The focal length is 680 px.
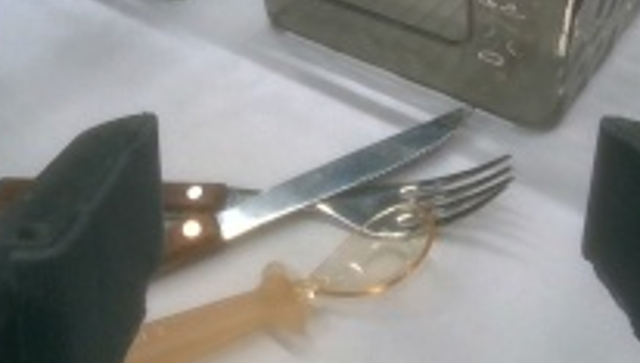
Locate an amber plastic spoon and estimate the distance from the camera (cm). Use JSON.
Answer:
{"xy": [278, 299], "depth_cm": 22.1}

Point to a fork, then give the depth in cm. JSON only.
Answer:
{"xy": [433, 184], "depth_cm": 24.9}

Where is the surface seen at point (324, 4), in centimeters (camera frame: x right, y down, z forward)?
(0.2, -7.8, 29.0)

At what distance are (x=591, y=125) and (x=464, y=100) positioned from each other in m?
0.05

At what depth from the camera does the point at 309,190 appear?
0.25m

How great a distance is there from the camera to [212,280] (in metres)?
0.24

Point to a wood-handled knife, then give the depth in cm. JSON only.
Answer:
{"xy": [340, 175], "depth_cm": 25.3}

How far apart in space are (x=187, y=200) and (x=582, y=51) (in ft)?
0.51

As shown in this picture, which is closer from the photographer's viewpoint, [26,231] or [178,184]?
[26,231]

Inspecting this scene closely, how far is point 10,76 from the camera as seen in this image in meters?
0.34

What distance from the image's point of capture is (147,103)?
30.7 cm

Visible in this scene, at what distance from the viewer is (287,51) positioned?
31.6cm

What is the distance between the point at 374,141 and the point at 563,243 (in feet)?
0.27

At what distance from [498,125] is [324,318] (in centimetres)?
10.5

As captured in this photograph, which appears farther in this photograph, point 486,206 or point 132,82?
point 132,82

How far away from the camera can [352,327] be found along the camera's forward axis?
22.2 cm

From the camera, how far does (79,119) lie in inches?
12.09

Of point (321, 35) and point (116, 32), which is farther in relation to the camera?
point (116, 32)

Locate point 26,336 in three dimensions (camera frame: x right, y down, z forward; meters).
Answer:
(-0.029, 0.015, 0.068)

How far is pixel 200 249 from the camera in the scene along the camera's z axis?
240 millimetres
